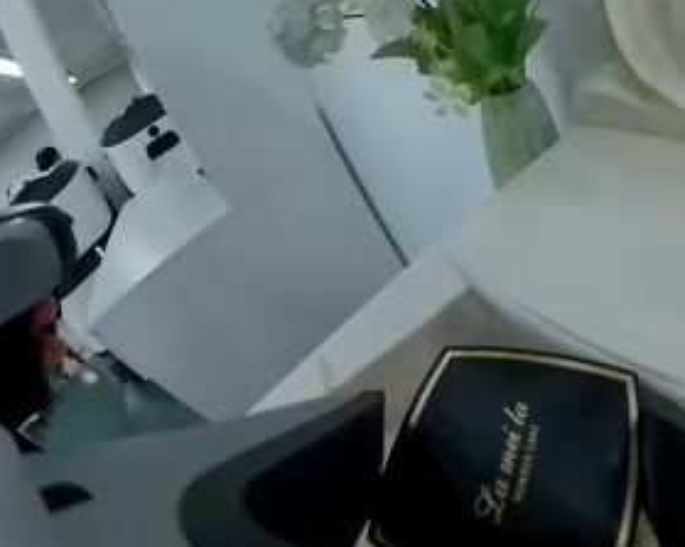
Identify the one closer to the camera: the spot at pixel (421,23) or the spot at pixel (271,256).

the spot at pixel (421,23)

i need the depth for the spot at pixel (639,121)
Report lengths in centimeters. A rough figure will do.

14 cm

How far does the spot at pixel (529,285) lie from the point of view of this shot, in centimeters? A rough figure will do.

13 cm

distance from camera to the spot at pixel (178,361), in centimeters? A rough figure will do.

84 cm

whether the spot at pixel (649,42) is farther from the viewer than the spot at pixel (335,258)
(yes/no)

no

